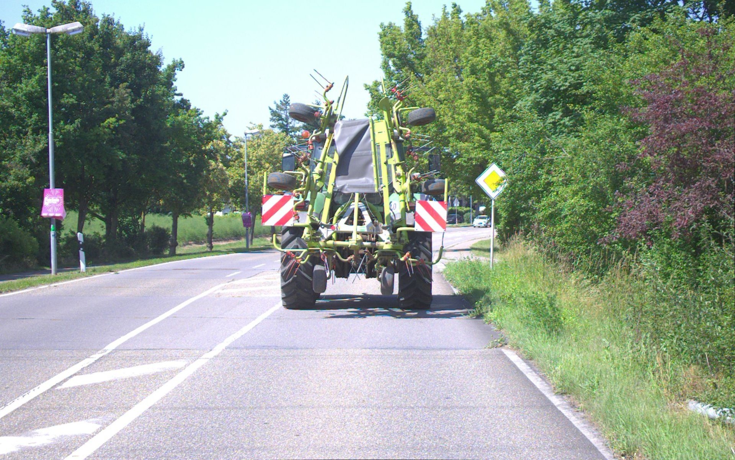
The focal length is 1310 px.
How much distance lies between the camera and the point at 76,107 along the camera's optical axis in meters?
52.2

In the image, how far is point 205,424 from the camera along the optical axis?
9265mm

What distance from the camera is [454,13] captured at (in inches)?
2553

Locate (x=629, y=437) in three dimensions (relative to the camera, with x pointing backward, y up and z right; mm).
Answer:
(-8081, -1294, 1632)

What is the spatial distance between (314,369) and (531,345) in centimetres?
253

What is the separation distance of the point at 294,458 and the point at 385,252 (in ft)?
39.7

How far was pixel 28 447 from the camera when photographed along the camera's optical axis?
8363 mm

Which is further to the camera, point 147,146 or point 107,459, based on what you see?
point 147,146

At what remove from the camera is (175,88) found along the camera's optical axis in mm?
61022

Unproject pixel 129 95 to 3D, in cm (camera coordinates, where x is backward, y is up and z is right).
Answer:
(-5411, 531, -971)

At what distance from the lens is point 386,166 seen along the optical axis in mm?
17371

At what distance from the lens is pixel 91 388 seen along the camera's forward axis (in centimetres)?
1113

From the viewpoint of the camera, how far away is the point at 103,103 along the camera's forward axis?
53.9 m

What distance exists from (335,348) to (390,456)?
20.3 ft

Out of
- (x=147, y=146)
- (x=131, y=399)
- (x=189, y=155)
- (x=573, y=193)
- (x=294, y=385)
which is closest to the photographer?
(x=131, y=399)

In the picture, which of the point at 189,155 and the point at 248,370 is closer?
the point at 248,370

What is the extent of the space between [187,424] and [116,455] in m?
1.22

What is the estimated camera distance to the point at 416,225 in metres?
17.9

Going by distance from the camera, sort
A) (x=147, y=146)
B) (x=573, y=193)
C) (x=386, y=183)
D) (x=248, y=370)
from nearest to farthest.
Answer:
(x=248, y=370) < (x=386, y=183) < (x=573, y=193) < (x=147, y=146)

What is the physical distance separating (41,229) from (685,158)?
36.1 m

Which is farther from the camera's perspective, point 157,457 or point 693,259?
point 693,259

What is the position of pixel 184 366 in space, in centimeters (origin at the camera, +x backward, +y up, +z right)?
(-1270, -135, -175)

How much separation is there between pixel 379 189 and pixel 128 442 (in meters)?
9.17
